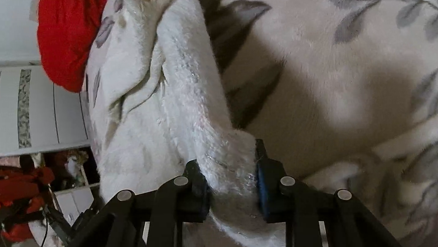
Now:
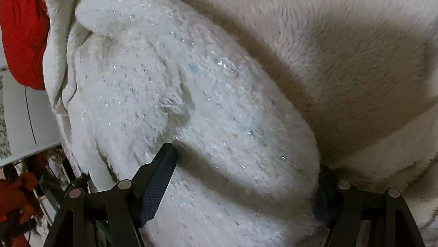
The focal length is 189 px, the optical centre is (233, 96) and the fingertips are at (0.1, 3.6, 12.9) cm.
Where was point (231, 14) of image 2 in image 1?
[317, 78]
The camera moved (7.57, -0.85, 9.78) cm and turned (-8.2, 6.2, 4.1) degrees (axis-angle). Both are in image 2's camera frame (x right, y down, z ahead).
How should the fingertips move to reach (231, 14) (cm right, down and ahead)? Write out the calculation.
Match in image 1: (317, 78)
Lens distortion: too large to triangulate
Depth by eye ~ 11.0 cm
Right of the camera ~ -0.1 cm
Down from the camera ~ -5.1 cm
From the fingertips = (right, down, depth) - fingertips = (-0.1, -5.1, 11.0) - (0.1, 3.6, 12.9) = (-0.2, -8.7, -1.9) cm
Between the fingers? no
